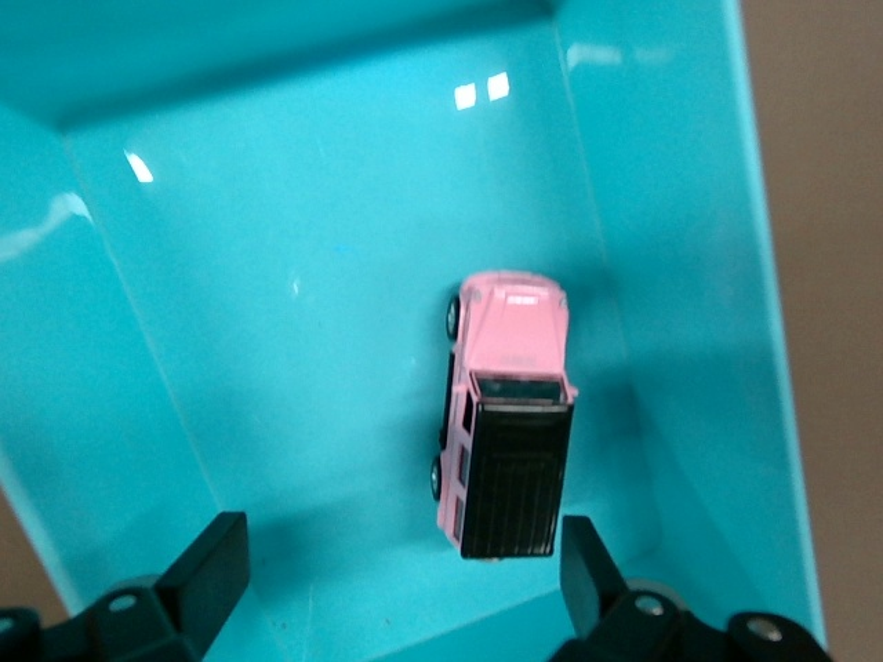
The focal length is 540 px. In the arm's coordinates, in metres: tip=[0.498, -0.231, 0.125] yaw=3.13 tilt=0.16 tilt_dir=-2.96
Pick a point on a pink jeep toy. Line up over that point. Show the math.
Pink jeep toy: at (498, 469)
Where the gripper would land: (395, 467)
Error right in the picture ≈ 0.032 m
Error up in the picture ≈ 0.011 m
Picture right, in the arm's axes = (cos(yaw), sin(yaw)) = (cos(3.13), sin(3.13)) = (-1.000, 0.012)
Picture up, in the arm's axes = (-sin(yaw), cos(yaw)) = (-0.012, -1.000)
Move = error right × picture right + error up × picture up = 0.032 × (-1.000, 0.012) + 0.011 × (-0.012, -1.000) = (-0.032, -0.011) m
New position = tip + move = (0.498, -0.231) + (-0.032, -0.011) = (0.466, -0.242) m
Length of the move = √((-0.032)² + (-0.011)²) = 0.034 m
Lined up before moving (within 0.02 m)? 0.034 ≥ 0.02, so no
